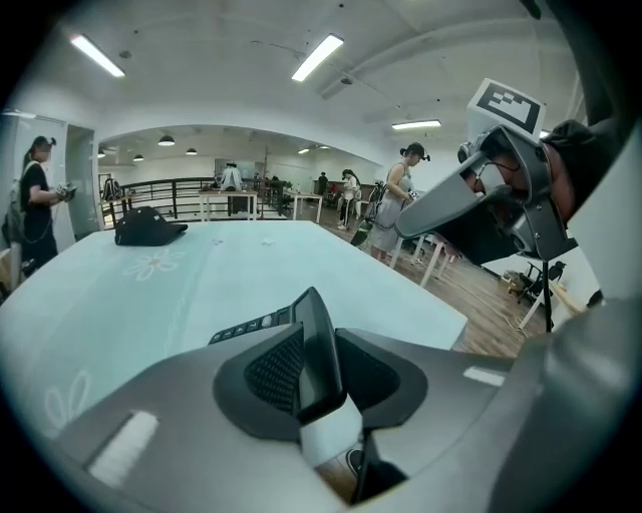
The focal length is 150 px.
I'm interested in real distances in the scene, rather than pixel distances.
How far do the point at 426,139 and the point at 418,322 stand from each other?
564.7cm

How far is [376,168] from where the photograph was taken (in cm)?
503.2

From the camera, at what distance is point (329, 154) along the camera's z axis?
5465 mm

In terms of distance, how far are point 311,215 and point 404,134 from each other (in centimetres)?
417.3

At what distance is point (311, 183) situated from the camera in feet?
19.558

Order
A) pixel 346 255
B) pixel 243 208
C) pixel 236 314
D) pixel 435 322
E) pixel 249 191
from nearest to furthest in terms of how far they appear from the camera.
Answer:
pixel 236 314, pixel 435 322, pixel 346 255, pixel 249 191, pixel 243 208

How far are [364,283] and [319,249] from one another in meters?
0.193

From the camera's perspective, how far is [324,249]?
1.588ft

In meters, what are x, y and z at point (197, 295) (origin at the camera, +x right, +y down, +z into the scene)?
(-0.218, 0.071, 0.217)

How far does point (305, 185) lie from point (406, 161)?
5.183 meters

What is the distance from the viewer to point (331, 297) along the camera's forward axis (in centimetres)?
27.8

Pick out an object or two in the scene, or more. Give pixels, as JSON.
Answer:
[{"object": "black cap", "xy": [148, 225]}]

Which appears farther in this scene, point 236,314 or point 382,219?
point 382,219

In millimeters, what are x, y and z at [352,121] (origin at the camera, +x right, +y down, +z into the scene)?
(907, -3903, 3542)

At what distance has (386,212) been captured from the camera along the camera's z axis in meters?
1.560

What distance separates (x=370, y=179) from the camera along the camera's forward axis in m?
5.330

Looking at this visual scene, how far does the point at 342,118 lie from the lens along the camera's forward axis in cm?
337.5

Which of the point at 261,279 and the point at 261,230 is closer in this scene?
the point at 261,279
